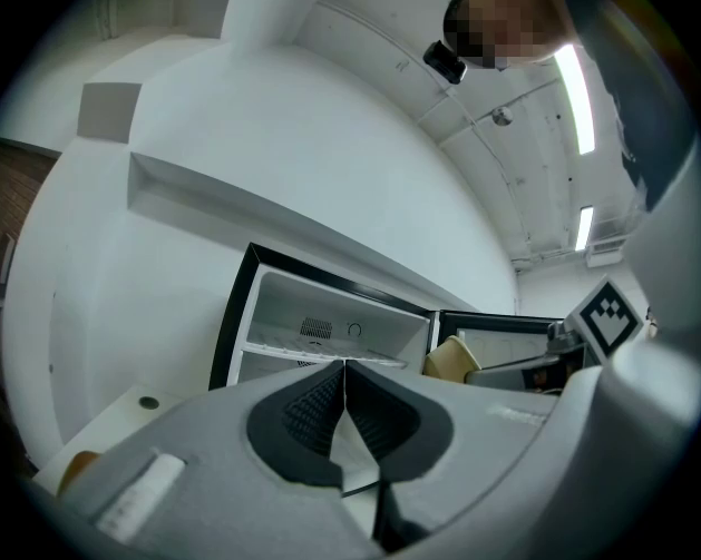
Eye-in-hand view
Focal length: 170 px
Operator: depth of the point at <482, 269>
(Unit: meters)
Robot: Approximately 1.380 meters.
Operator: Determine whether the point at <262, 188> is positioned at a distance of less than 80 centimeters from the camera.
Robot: Yes.
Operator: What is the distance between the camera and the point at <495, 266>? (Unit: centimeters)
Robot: Approximately 172.3 centimeters.
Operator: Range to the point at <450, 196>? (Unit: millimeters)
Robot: Approximately 1226 millimeters.
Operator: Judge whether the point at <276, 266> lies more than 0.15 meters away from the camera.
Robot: Yes.
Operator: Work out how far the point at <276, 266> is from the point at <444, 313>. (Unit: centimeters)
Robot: Approximately 35.3 centimeters.
